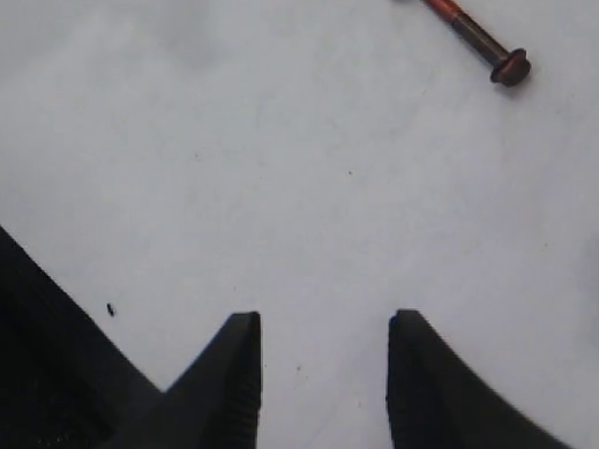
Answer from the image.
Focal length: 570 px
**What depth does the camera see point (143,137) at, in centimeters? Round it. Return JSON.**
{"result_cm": 35}

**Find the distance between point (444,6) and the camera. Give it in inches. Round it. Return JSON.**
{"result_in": 11}

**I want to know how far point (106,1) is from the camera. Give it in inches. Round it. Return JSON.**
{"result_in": 15}

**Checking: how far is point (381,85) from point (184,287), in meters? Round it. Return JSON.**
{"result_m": 0.16}

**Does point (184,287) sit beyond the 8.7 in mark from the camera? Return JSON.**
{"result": true}

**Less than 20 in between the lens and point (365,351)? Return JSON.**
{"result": true}

